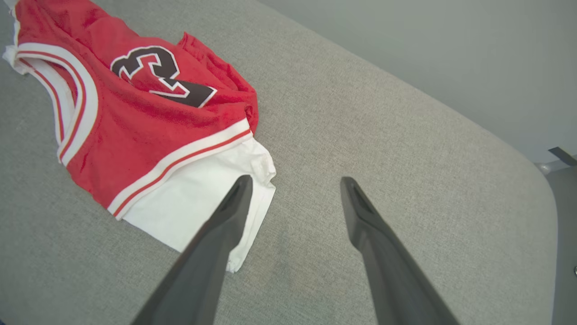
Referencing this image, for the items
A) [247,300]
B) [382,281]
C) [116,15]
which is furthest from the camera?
[116,15]

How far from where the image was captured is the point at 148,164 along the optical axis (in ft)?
0.716

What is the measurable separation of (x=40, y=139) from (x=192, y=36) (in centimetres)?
21.0

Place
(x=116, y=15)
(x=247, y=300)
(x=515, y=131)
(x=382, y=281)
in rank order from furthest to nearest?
1. (x=515, y=131)
2. (x=116, y=15)
3. (x=247, y=300)
4. (x=382, y=281)

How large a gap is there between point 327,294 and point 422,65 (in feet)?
1.588

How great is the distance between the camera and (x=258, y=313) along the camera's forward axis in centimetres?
20.2

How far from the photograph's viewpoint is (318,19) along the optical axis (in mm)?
512

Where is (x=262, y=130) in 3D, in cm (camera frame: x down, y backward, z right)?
(-3.6, -25.8, -2.9)

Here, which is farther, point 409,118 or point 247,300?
point 409,118

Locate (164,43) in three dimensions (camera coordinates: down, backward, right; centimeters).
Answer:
(-12.4, -22.9, -12.9)

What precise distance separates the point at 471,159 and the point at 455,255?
0.450 ft

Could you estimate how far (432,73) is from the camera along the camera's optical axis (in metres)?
0.462

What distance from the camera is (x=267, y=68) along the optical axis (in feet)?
0.962

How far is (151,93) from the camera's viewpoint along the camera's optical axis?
0.209 m

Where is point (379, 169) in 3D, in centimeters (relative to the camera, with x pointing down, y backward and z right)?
(0.9, -26.5, 11.0)

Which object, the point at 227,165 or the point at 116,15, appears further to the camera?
the point at 116,15

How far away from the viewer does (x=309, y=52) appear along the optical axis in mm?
323

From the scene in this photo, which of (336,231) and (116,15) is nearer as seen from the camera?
(336,231)

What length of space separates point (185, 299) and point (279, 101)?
0.247m

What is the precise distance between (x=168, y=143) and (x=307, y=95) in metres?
0.174

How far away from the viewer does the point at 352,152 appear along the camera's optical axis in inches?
10.53

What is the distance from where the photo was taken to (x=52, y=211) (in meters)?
0.208

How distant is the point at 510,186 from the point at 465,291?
6.74 inches
